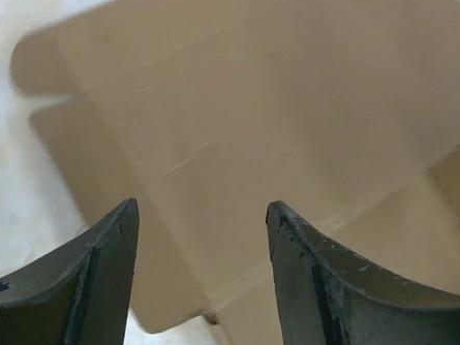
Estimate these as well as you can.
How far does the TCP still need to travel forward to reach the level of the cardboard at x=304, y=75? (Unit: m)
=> 0.159
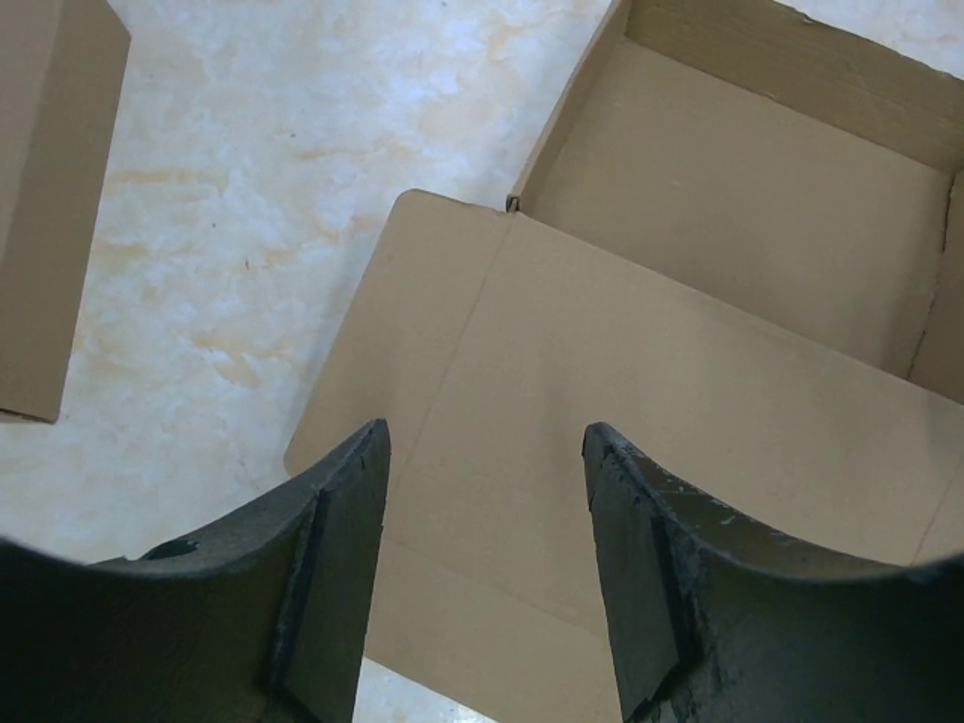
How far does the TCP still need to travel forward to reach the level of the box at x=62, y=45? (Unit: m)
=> 0.259
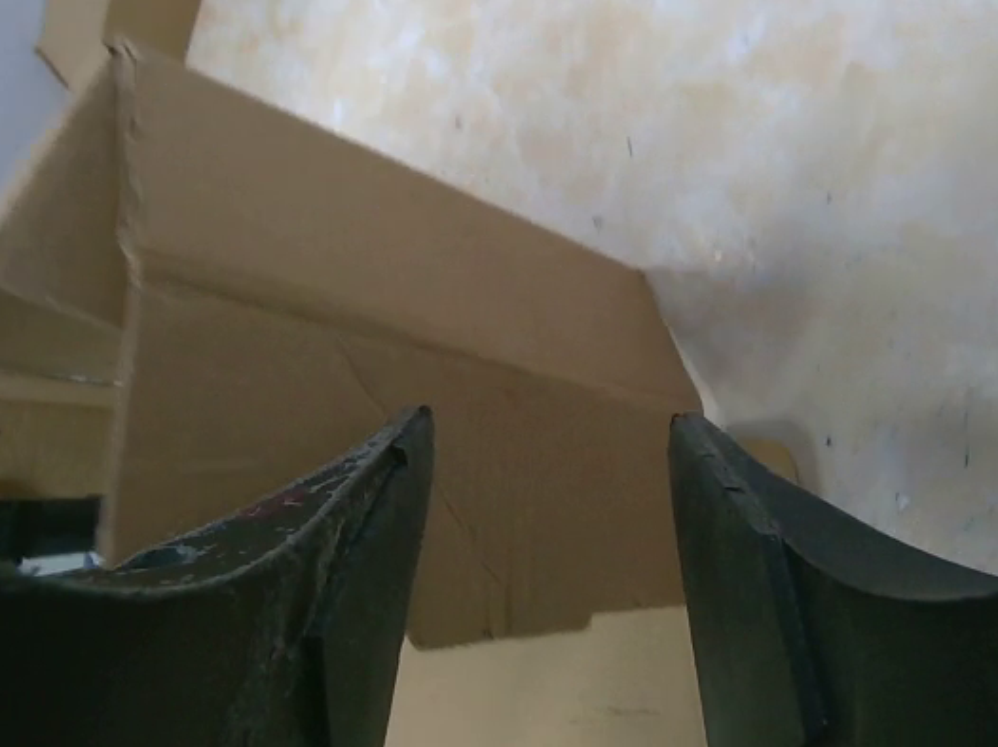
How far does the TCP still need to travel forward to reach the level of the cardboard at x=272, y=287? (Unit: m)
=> 0.018
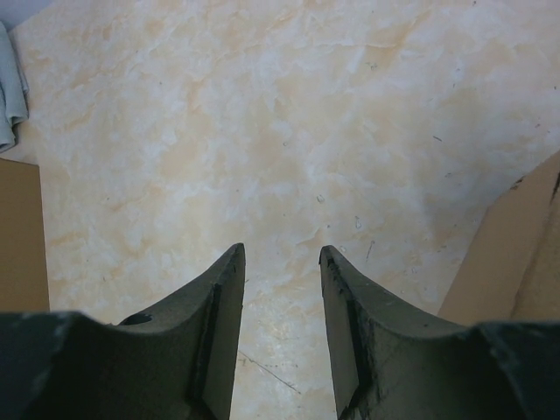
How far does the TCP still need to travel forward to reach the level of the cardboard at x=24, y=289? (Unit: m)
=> 0.098
